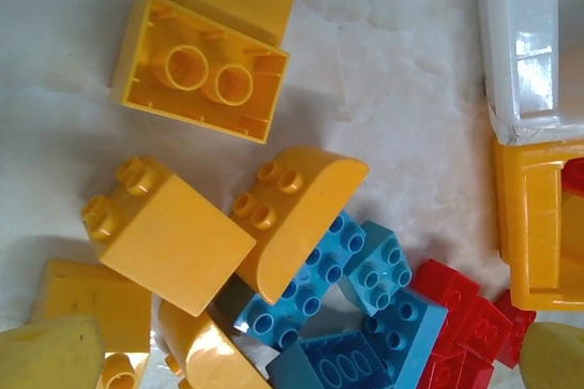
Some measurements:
Operator: To nest the long yellow lego at (158, 233) onto the yellow brick at (305, 186), which horizontal direction must the long yellow lego at (158, 233) move as the camera sees it: left or right?
(1) right
(2) left
Robot: 1
Operator: If this image were projected onto a thin screen and watched from behind the screen, would the long yellow lego at (158, 233) appear to the left or right of the yellow brick at (305, 186)?
(1) left
(2) right
Robot: 2
Operator: In a depth map where nearer surfaces are rendered brighter, which of the long yellow lego at (158, 233) or the blue brick at (376, 272) would appear brighter?
(1) the long yellow lego
(2) the blue brick
Robot: 1
Operator: With only the camera's flash lighting them and equally reflective surfaces, which should I tell someone will look brighter, the blue brick at (376, 272) or the long yellow lego at (158, 233)?
(1) the blue brick
(2) the long yellow lego
Robot: 2
Operator: In image coordinates where y increases downward, which object has the bigger y value: the yellow brick at (305, 186) or the blue brick at (376, 272)?
(1) the blue brick
(2) the yellow brick
Robot: 1
